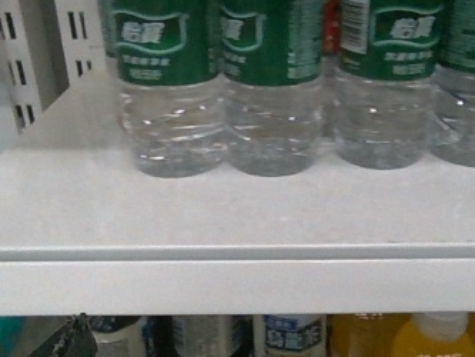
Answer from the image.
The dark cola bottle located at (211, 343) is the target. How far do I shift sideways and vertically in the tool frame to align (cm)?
5.9cm left, then 26.9cm down
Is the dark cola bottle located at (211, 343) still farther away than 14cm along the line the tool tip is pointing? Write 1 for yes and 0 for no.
1
